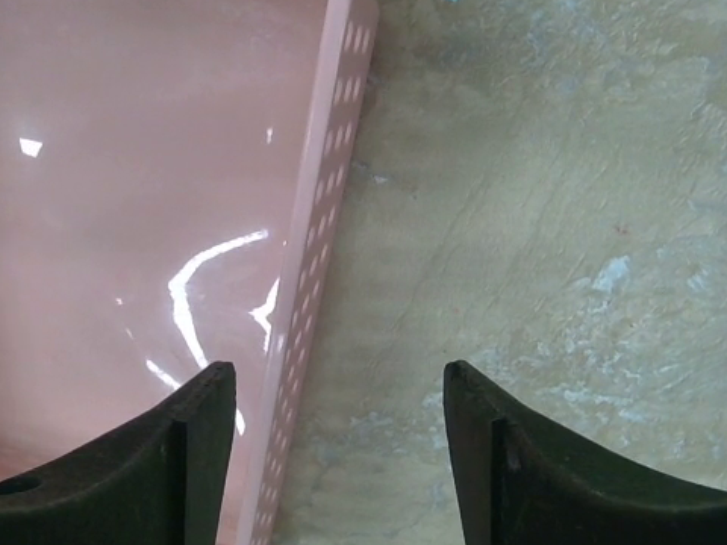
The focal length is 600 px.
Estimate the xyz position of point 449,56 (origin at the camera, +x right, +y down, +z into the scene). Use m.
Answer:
(0.030, -0.076, 0.215)

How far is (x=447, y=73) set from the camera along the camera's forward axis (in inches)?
8.53

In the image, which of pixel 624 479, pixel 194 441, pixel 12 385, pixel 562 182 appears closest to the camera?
pixel 624 479

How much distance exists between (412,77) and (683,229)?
111 millimetres

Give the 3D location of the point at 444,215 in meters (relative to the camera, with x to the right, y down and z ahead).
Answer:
(0.031, -0.022, 0.232)

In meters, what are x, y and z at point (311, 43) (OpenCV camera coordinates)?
(-0.019, -0.084, 0.224)

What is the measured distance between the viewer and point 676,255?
21.9cm

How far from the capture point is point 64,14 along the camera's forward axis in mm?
239

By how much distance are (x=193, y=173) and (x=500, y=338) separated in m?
0.14

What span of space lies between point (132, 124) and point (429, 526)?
8.83 inches

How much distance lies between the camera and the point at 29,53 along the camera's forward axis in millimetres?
247

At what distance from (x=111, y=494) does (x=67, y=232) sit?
23.0 cm

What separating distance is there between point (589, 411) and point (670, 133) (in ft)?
0.36

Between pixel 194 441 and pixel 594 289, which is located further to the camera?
pixel 594 289

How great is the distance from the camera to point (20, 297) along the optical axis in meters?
0.29

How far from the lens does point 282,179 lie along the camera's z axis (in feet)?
0.79

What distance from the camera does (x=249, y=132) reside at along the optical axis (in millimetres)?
238

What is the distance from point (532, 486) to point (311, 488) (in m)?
0.22

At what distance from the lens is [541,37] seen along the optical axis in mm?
207

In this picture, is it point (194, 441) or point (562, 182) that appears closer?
point (194, 441)

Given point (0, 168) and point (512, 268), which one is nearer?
point (512, 268)

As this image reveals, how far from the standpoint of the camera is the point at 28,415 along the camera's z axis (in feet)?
1.01

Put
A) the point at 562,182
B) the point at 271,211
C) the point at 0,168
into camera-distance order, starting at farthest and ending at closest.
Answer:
the point at 0,168, the point at 271,211, the point at 562,182
